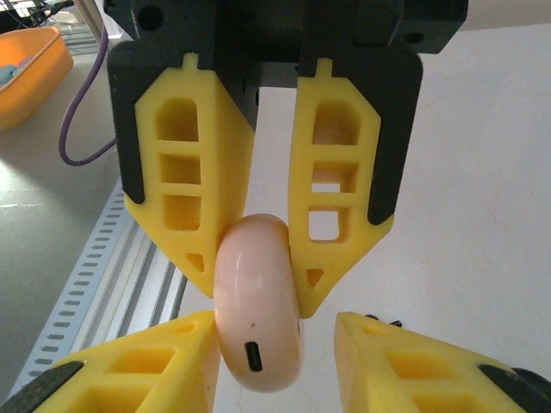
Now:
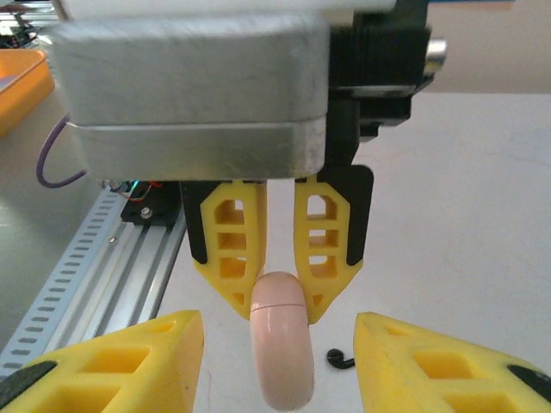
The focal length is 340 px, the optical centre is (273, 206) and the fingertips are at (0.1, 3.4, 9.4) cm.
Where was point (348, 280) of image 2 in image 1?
[366, 249]
